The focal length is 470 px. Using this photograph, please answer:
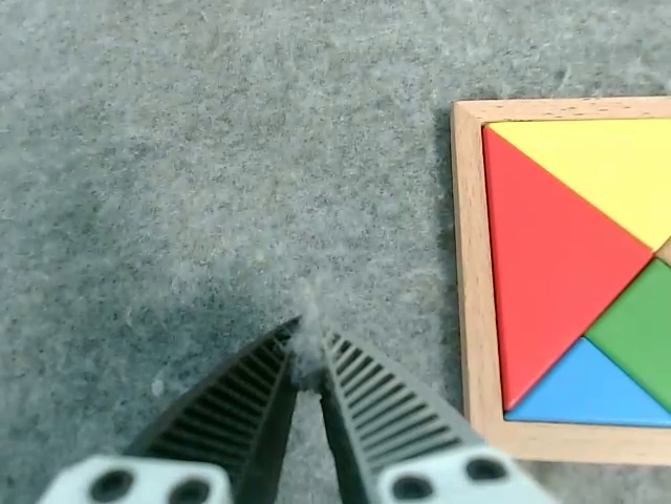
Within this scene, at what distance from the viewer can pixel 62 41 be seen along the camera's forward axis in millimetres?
228

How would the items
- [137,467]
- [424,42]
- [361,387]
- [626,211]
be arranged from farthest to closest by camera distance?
[424,42] > [626,211] > [361,387] > [137,467]

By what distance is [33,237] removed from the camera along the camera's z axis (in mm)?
190

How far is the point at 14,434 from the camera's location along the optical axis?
0.536 ft

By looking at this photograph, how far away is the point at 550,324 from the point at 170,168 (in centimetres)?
15.4

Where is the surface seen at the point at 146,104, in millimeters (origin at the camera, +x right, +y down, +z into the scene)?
(-82, -66, 209)

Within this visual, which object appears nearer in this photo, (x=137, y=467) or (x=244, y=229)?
(x=137, y=467)

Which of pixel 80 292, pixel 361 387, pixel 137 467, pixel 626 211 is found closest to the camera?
pixel 137 467

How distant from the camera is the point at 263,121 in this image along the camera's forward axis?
0.650 feet

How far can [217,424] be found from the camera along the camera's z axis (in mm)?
89

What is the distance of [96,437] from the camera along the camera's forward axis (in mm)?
159

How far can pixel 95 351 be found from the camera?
0.560 ft

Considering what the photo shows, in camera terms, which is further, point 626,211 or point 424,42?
point 424,42

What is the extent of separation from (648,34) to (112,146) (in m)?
0.229

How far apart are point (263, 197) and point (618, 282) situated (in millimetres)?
126

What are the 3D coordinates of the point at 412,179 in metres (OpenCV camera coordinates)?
(0.030, -0.029, 0.180)

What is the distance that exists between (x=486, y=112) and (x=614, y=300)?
0.080 meters

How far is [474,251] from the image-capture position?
0.158 metres

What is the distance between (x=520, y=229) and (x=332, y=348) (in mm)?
84

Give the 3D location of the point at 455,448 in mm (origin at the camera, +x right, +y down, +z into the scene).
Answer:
(20, 32, 78)

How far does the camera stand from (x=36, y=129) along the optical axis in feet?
0.687

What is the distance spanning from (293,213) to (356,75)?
0.069 metres

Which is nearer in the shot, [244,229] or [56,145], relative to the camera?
[244,229]
